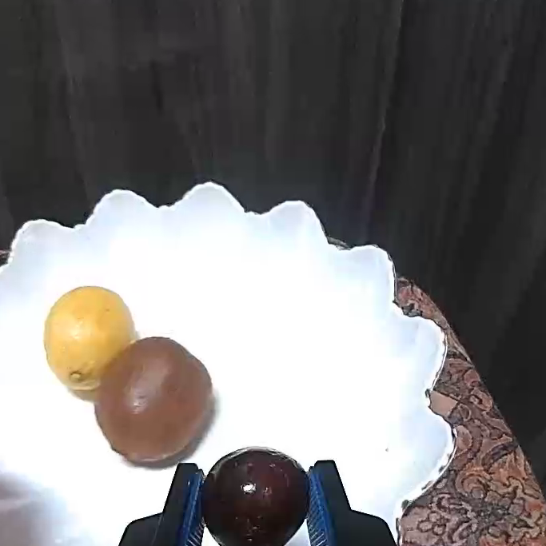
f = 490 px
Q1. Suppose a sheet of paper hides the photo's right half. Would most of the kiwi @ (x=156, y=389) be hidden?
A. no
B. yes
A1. A

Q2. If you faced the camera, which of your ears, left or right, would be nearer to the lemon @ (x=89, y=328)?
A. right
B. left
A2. A

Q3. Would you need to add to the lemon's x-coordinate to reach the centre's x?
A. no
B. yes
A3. B

